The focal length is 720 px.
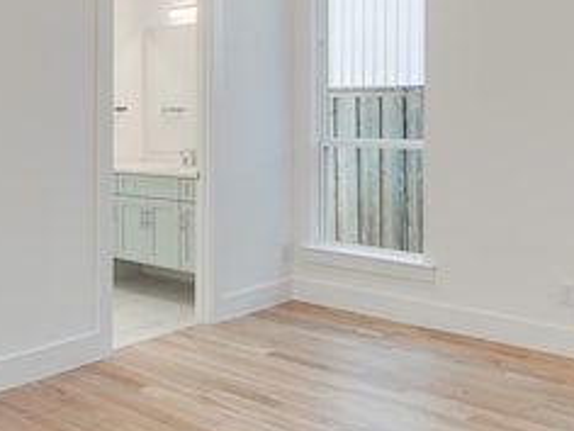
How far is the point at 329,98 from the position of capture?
4.84 metres

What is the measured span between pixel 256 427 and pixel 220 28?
7.65 feet

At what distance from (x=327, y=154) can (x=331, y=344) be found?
1381 millimetres

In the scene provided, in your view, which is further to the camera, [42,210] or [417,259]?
[417,259]

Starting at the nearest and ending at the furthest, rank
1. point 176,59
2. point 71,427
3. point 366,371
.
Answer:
point 71,427 < point 366,371 < point 176,59

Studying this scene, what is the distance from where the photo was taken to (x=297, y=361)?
12.5 feet

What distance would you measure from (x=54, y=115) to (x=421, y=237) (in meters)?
2.27

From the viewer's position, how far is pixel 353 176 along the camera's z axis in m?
4.82

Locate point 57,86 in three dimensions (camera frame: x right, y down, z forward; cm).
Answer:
(-112, -64, 346)

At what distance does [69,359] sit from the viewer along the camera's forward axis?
3715 millimetres

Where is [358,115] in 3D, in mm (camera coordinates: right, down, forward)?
(476, -676, 4717)

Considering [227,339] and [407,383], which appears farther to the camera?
[227,339]

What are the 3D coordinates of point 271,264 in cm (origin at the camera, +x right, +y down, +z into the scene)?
(-10, 29, 487)

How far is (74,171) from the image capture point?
11.8 feet

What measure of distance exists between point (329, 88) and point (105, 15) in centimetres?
175

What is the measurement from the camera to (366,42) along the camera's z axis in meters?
4.62

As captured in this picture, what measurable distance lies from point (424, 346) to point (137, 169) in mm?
2449

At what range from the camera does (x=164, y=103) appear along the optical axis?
5.84 meters

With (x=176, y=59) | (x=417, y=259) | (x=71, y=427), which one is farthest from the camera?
(x=176, y=59)

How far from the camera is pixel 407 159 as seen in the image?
451cm

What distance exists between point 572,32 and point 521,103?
1.49 ft

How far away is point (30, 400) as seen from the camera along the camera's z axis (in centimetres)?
334

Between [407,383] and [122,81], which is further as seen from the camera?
[122,81]
